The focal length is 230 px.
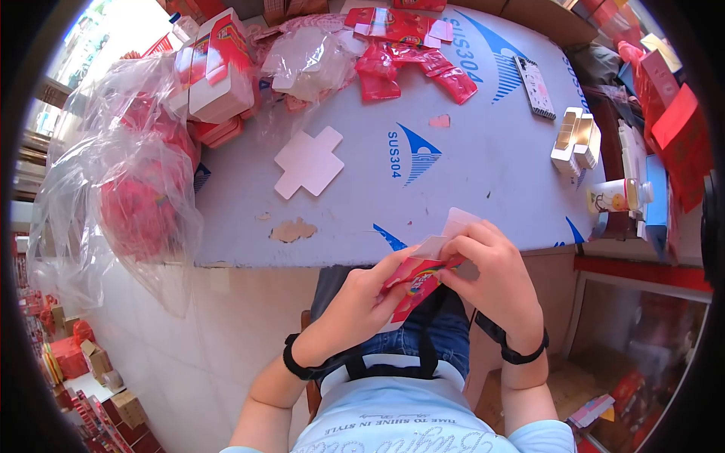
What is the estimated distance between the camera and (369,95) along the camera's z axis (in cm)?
33.0

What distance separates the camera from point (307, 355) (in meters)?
0.23

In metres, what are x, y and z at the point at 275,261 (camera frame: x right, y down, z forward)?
(-0.132, 0.053, 0.333)

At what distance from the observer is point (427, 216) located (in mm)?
334

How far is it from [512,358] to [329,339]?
0.717 ft

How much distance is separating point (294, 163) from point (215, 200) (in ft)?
0.51

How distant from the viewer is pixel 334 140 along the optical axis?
33.3 cm

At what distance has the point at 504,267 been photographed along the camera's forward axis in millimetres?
171

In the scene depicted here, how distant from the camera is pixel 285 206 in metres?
0.33

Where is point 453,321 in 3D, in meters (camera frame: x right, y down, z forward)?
(0.187, 0.195, 0.424)

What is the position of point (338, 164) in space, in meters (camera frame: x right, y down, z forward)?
(-0.035, -0.091, 0.333)

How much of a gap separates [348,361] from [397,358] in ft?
0.26

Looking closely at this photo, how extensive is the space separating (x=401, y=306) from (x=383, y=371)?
131mm

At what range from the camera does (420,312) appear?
379 mm

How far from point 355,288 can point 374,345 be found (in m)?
0.22

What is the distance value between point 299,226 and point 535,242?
40.3 centimetres

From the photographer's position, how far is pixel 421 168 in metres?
0.34

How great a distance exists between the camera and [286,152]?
1.085 ft
